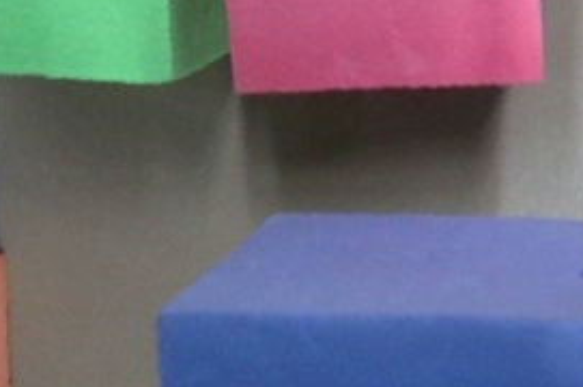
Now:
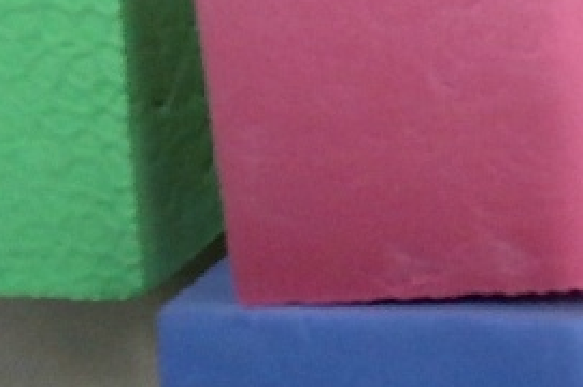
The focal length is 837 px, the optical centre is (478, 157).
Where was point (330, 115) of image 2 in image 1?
out of view
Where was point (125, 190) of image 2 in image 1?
[163, 10]
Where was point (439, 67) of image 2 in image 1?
out of view
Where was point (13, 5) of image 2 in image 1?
out of view
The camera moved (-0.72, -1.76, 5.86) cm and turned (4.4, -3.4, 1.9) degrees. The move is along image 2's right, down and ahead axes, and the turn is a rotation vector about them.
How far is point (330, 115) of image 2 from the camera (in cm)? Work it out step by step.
In image 1: out of view, so can't triangulate
Depth: about 9.7 cm
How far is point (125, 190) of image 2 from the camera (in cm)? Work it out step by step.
In image 1: (163, 10)
Lens distortion: small
Corrected for the turn = (163, 10) rotated by (-4.4, 3.4, -1.9) degrees = (218, 87)
Disparity in y = 87 - 190 = -103 px
Pixels from centre = 87 - 157 = -70 px
Depth = (focal length * move down - pixels from centre * move ahead) / disparity = (837 * (-1.76) - (-70) * 5.86) / (-103) = (-1473.12 - (-410.2)) / (-103) = -1062.92 / (-103) = 10.3 cm
